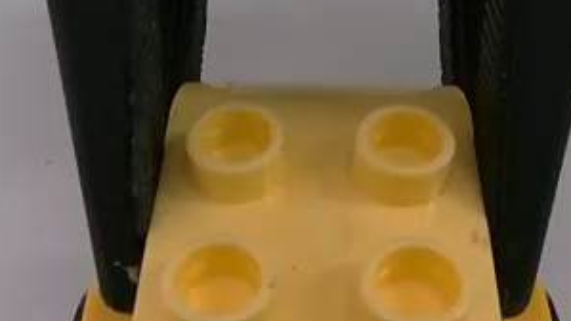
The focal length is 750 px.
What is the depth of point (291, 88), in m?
0.08
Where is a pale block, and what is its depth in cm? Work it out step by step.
Location: (317, 249)
Endpoints: (140, 279), (495, 279)
Size in pixels = 495 - 140 = 355 px
Real size ≈ 3.3 cm
Depth = focal length × real size / size in pixels = 750 × 3.3 / 355 = 7.0 cm
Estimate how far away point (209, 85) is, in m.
0.09
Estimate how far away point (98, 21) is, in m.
0.06
